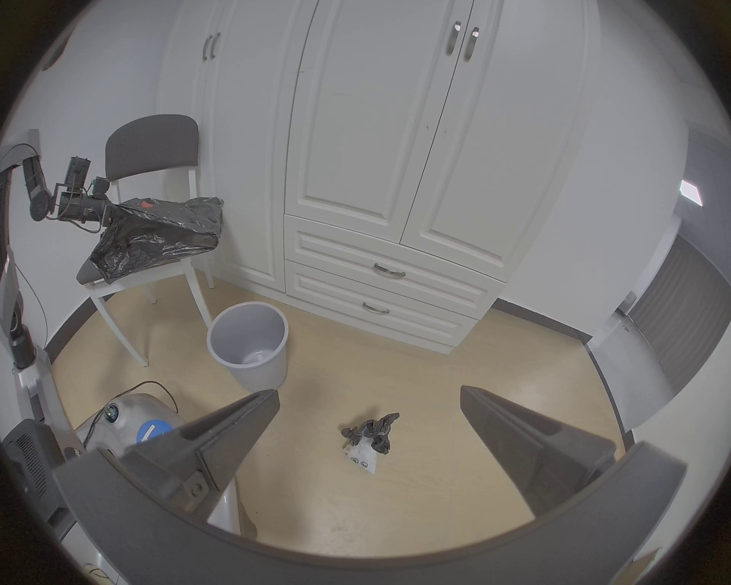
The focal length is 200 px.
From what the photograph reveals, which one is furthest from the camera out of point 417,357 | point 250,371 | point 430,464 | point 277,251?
point 417,357

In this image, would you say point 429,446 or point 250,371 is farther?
point 429,446

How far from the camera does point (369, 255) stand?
2.102 ft

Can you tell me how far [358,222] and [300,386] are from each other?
57.4 cm

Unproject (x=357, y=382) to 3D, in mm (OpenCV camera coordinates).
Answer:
(-29, 324, 691)

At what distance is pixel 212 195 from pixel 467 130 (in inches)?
35.28

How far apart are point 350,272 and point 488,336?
91.3 centimetres

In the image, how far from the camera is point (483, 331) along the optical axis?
106.3 centimetres

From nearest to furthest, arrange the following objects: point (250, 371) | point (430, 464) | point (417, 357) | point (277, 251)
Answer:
point (250, 371) → point (430, 464) → point (277, 251) → point (417, 357)

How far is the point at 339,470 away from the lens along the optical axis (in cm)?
45.2

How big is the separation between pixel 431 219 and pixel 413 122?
263mm

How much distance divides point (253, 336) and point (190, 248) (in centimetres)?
35.5

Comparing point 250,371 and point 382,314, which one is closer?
point 250,371

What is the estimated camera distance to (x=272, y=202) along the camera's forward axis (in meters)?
0.59

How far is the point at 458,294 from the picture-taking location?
2.137 ft

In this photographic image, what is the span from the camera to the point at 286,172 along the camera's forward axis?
1.728 ft

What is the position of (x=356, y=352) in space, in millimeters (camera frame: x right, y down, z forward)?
(-38, 240, 788)

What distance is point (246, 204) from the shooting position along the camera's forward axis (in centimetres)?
61.3

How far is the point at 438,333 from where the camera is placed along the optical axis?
0.79 meters

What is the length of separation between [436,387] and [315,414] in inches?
18.98

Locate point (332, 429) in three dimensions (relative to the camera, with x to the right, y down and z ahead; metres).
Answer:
(-0.104, 0.426, 0.545)

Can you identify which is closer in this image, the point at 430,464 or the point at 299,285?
the point at 430,464

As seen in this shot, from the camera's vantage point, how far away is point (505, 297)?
120.8 cm
